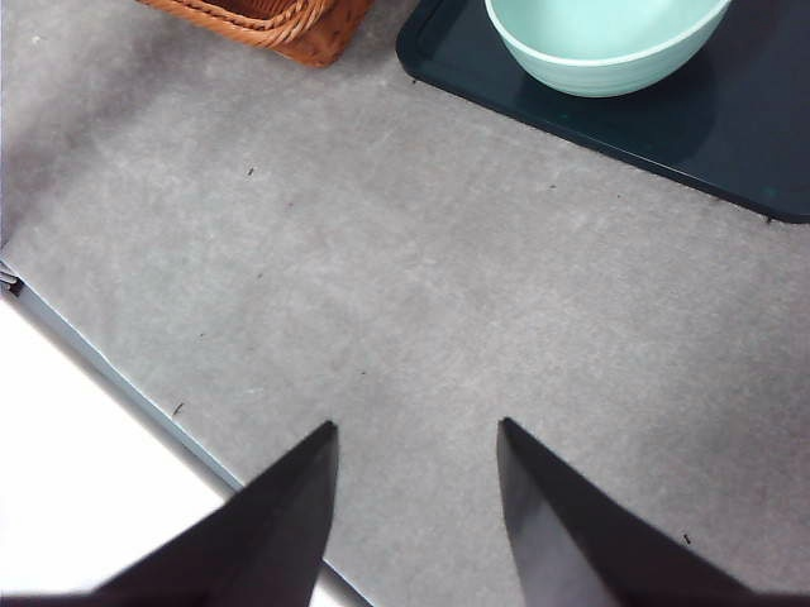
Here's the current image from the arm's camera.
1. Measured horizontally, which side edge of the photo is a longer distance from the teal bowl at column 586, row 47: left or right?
Left
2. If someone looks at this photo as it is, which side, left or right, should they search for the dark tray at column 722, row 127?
Right
